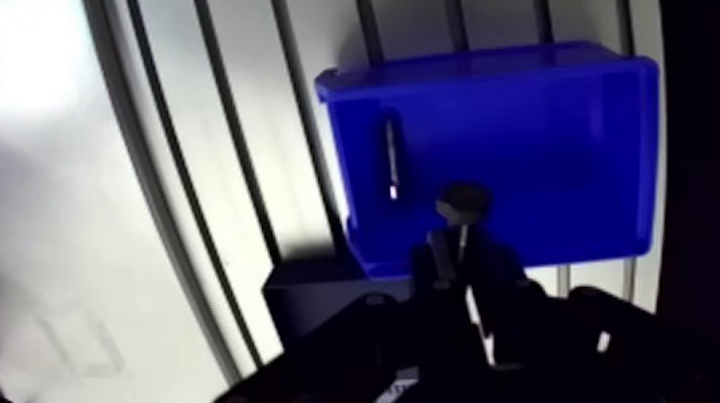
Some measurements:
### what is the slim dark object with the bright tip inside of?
the blue bin

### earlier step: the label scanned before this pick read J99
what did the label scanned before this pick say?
the label read J99.

### Looking at this photo, what's the depth of the blue bin seen at x=541, y=131? Reply in plain English.
The camera is separated from the blue bin seen at x=541, y=131 by 11.5 inches.

### What's the depth of point x=148, y=320 in this frame? Reply in plain English.
Point x=148, y=320 appears at a camera distance of 15.8 inches.

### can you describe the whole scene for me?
a blue rectangular bin sits on a light surface with dark parallel grooves, and a black gripper comes in from the bottom. there's a slim dark object with a bright tip in the bin, and a dark rounded shape near the gripper's end. a dark boxy thing sits by the bin's lower left, and the far left is bright and washed out.

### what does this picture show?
a dark gripper reaching over a blue bin that sits on a pale slatted surface, with a thin dark object inside it.

